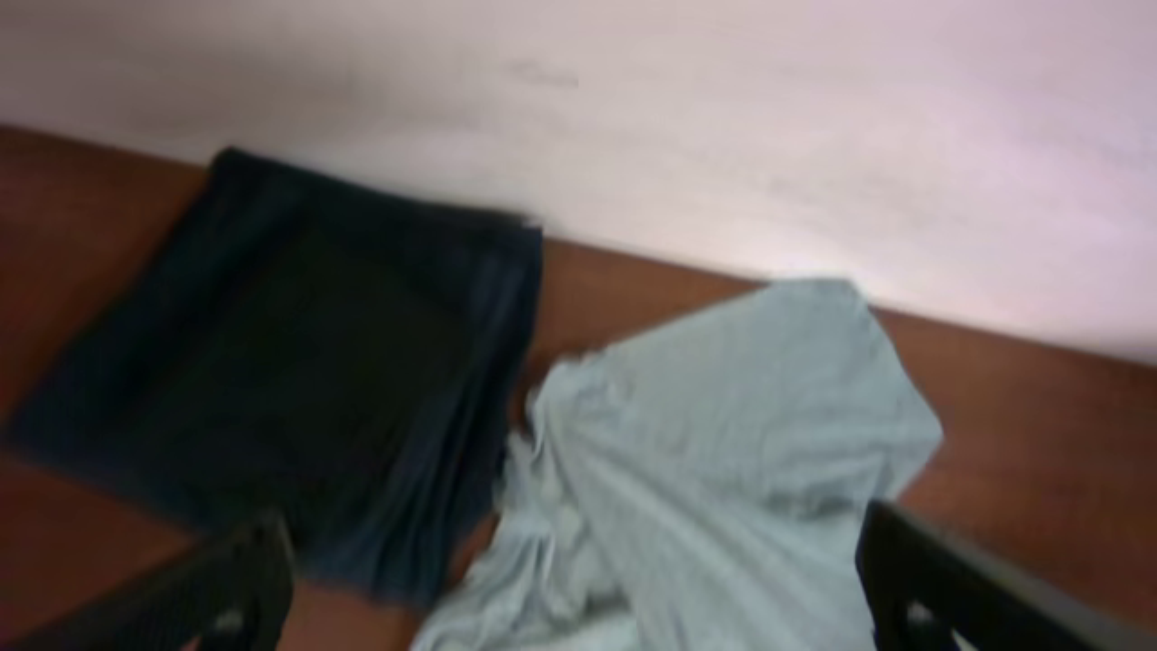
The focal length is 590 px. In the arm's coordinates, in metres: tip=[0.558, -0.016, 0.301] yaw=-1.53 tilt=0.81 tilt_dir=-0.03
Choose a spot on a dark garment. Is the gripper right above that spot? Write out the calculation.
Dark garment: pixel (286, 380)
Where the gripper would land: (541, 540)
Gap right in the picture ≈ -0.157 m
Gap up in the picture ≈ 0.088 m
Picture right, in the arm's axes = (cos(yaw), sin(yaw)) = (cos(-1.53), sin(-1.53)) = (0.041, -0.999)
Picture up, in the arm's axes = (-sin(yaw), cos(yaw)) = (0.999, 0.041)
Move = gap right × picture right + gap up × picture up = -0.157 × (0.041, -0.999) + 0.088 × (0.999, 0.041) = (0.081, 0.160) m
Goal = tip + move = (0.558, -0.016) + (0.081, 0.160) = (0.639, 0.144) m
Distance to move = √(0.081² + 0.160²) = 0.179 m
Lined up (within 0.02 m)? 0.179 ≥ 0.02, so no
